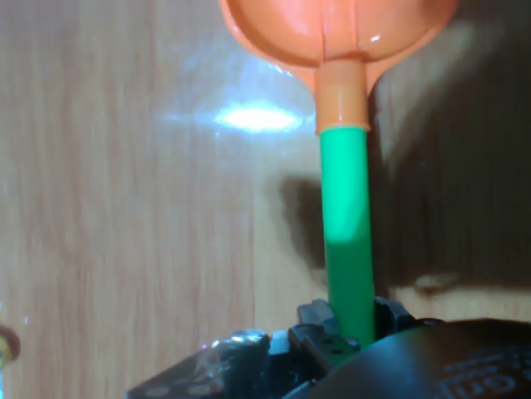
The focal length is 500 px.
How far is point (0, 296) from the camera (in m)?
0.307
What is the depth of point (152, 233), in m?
0.281
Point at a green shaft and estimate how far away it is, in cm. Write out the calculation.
Location: (345, 160)
Edge pixels: (324, 238), (370, 236)
Span in the image = sqrt((370 - 324)**2 + (238 - 236)**2) = 46 px
Actual span ~ 1.7 cm
Depth = focal length * actual span / span in the image = 500 * 1.7 / 46 = 18.5 cm
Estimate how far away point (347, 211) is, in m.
0.183
